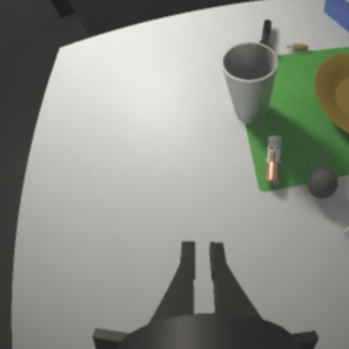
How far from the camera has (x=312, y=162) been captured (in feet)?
1.148

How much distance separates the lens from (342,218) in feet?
1.019

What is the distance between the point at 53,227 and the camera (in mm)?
409

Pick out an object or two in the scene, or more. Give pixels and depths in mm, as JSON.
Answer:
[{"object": "battery", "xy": [273, 160], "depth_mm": 347}, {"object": "ball", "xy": [322, 183], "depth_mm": 299}, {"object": "cup", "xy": [249, 66], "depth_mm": 359}]

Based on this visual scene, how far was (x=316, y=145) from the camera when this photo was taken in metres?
0.357

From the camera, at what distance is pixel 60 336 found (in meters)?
0.337

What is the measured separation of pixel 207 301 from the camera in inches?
12.46

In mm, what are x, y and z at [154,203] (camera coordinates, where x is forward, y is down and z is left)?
(386, 39, 27)

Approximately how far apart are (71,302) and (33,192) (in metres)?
0.197

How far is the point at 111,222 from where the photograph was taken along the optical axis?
0.390m

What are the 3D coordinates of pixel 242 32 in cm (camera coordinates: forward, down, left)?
(48.1, -27.0, -12.9)

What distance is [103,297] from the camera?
0.348 metres
